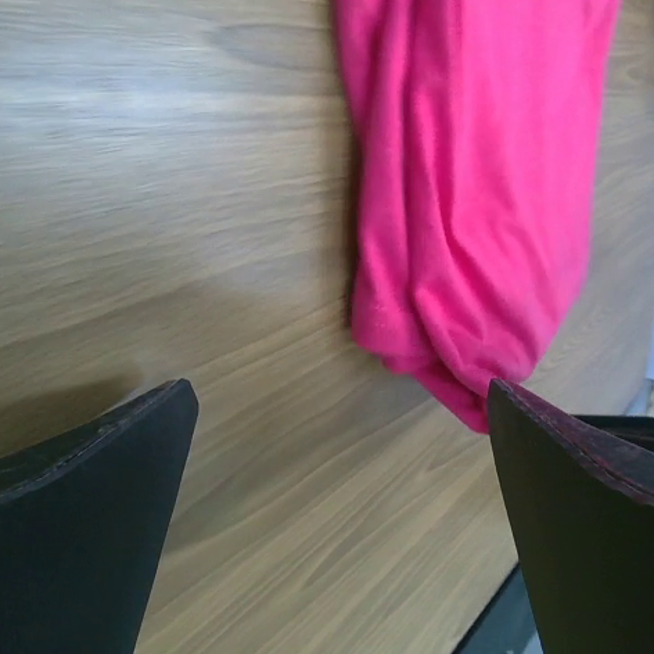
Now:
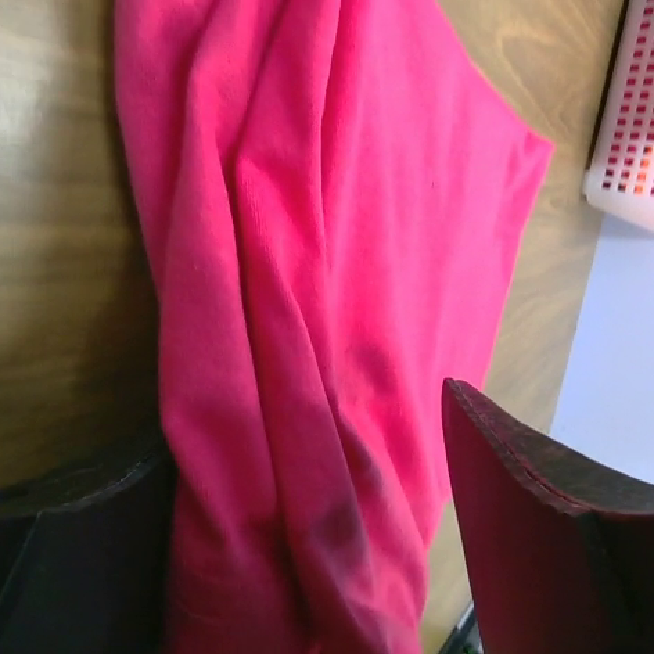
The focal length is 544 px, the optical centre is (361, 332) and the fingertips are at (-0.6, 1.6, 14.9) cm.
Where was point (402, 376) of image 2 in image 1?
[509, 203]
